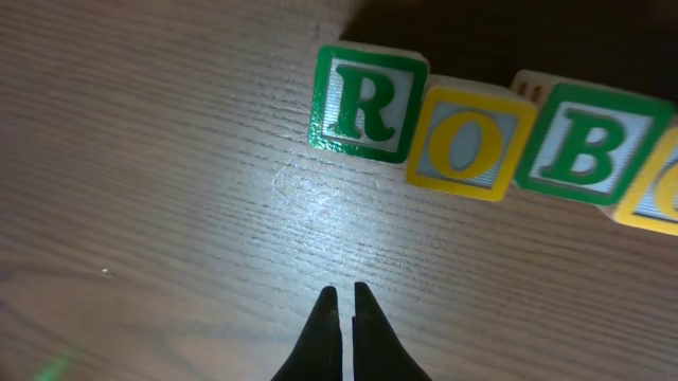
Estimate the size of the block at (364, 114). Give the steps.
Real span ≈ 3.0 cm
Opposite edges: (357, 156), (376, 47)
Span in pixels = √((376 - 357)² + (156 - 47)²) = 111 px
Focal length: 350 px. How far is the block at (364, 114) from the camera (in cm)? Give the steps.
Distance from the camera = focal length × real span / span in pixels = 350 × 3.0 / 111 = 9.5 cm
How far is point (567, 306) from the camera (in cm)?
14.7
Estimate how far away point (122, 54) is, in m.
0.13
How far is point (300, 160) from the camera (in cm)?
14.0
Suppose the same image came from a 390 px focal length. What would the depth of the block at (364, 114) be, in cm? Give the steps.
Distance from the camera = focal length × real span / span in pixels = 390 × 3.0 / 111 = 10.5 cm
